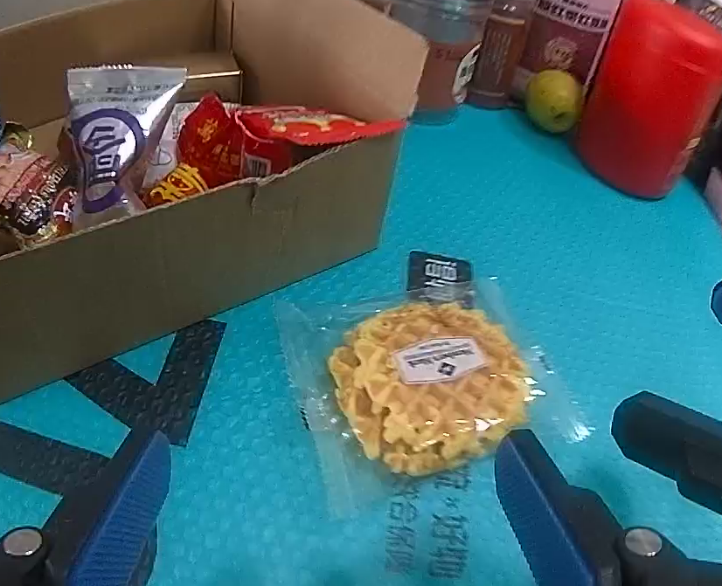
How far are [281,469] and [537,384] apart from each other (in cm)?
12.4

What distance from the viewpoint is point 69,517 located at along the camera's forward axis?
75 millimetres

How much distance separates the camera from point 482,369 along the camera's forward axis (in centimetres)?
23.3

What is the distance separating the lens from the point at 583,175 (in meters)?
0.41

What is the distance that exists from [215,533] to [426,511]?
0.09 m

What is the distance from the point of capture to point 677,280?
0.34 meters

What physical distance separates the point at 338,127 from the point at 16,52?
0.25m

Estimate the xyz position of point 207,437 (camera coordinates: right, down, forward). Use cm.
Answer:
(-6.6, 6.3, 21.9)

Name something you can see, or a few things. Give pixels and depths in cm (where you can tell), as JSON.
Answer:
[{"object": "red canister", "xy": [648, 93], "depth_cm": 34.2}, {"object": "green fruit", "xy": [553, 99], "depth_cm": 41.6}, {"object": "open cardboard box", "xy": [156, 257], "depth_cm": 20.3}, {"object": "clear packet", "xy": [429, 389]}]

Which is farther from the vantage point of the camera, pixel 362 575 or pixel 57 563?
pixel 362 575

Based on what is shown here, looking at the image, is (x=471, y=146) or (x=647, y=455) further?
(x=471, y=146)

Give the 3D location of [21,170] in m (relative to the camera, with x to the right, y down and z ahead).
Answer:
(-0.175, -0.064, 0.233)

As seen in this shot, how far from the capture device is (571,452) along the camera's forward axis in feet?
0.79

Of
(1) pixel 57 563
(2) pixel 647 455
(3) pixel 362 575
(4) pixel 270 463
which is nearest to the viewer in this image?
(1) pixel 57 563

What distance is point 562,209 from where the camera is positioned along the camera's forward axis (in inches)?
14.68

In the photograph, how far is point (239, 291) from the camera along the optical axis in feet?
0.85

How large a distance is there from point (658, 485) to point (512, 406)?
0.10 metres

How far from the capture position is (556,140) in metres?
0.44
